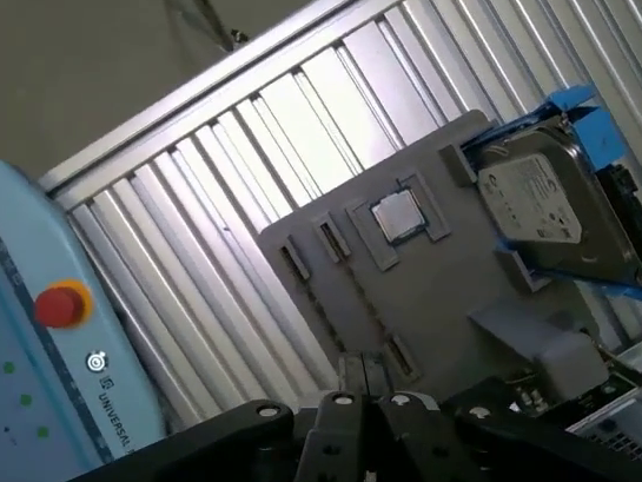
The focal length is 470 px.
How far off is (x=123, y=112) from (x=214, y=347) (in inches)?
37.89

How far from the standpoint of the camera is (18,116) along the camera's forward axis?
3.853ft

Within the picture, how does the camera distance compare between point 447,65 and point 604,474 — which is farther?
point 447,65

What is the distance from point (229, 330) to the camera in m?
0.387

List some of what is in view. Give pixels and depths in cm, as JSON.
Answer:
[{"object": "fixture plate", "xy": [447, 294], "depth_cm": 37.5}]

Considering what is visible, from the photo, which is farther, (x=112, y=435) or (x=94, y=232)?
(x=94, y=232)

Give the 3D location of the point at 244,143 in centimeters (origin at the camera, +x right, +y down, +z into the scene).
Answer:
(-6.2, -7.9, 37.7)

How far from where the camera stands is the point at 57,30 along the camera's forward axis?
1.159 metres

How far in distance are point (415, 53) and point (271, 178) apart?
0.153 m

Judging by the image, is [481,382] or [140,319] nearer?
[481,382]

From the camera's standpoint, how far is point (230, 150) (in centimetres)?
37.8

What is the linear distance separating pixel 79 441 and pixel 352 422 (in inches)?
13.61

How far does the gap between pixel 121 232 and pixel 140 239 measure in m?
0.016

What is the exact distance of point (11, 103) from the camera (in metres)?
1.173

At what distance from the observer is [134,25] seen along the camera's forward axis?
3.806ft

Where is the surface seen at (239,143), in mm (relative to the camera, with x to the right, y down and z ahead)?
(-66, -79, 377)

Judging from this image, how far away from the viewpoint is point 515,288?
1.229 ft

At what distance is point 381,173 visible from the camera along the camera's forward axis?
37.0cm
